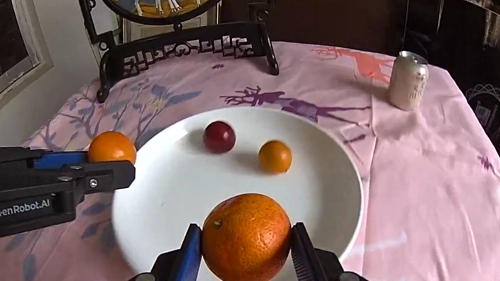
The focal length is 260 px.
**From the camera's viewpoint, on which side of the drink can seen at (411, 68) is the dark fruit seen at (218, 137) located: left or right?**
left

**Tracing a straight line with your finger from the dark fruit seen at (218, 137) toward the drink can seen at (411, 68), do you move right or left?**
right

